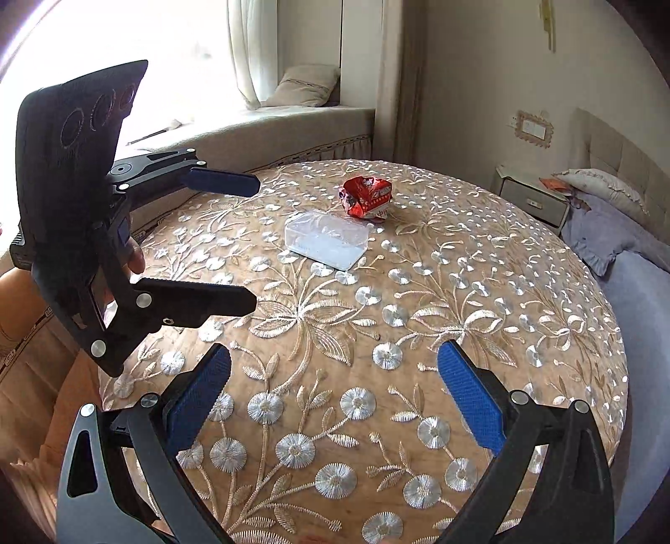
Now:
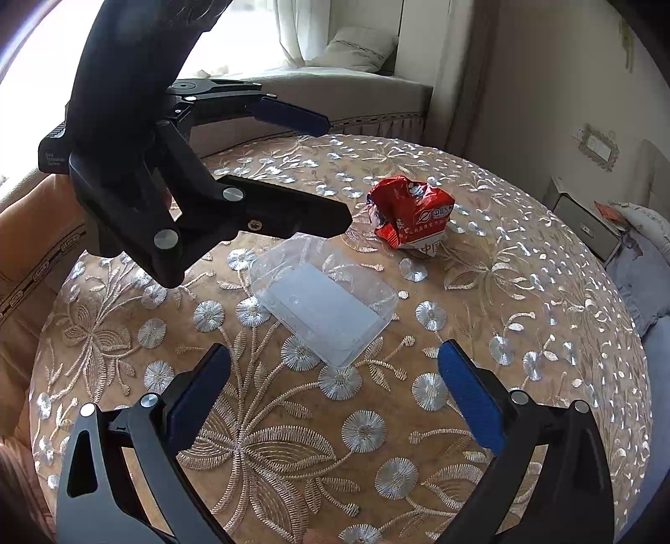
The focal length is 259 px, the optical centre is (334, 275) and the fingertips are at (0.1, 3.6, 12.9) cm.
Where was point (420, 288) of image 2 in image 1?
[381, 236]
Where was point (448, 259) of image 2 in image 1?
[396, 221]
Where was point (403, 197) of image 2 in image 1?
[361, 187]
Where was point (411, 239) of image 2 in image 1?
[370, 209]
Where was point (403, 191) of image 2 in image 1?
[361, 183]
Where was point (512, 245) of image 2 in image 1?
[443, 210]
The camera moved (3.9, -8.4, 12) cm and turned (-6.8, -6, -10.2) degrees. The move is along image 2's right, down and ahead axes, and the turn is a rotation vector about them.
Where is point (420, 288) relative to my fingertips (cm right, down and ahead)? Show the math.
In image 1: (381, 236)
Lens distortion: small
Corrected for the turn = (381, 236) rotated by (6.8, 6, 10.2) degrees = (420, 214)
Disparity in y = 214 − 288 = -74 px
Pixels from centre = 214 − 275 = -61 px
Depth = (focal length × move down − pixels from centre × move ahead) ÷ disparity = (259 × (-8.4) − (-61) × 12) ÷ (-74) = (-2175.6 − (-732)) ÷ (-74) = -1443.6 ÷ (-74) = 19.5 cm
Right of the camera ≈ 6.8 cm
Down from the camera ≈ 1.1 cm
Offset = (right, down, depth) − fingertips = (6.8, 1.1, 19.5) − (0.1, 3.6, 12.9) = (6.7, -2.5, 6.6) cm
If I closed now, would that point be between the fingertips? no
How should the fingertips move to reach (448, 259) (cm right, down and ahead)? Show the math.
In image 1: (396, 221)
Lens distortion: small
Corrected for the turn = (396, 221) rotated by (6.8, 6, 10.2) degrees = (440, 201)
Disparity in y = 201 − 259 = -58 px
Pixels from centre = 201 − 275 = -74 px
Depth = (focal length × move down − pixels from centre × move ahead) ÷ disparity = (259 × (-8.4) − (-74) × 12) ÷ (-58) = (-2175.6 − (-888)) ÷ (-58) = -1287.6 ÷ (-58) = 22.2 cm
Right of the camera ≈ 10.6 cm
Down from the camera ≈ -1.5 cm
Offset = (right, down, depth) − fingertips = (10.6, -1.5, 22.2) − (0.1, 3.6, 12.9) = (10.5, -5.1, 9.3) cm
If I closed now, would that point be between the fingertips? no
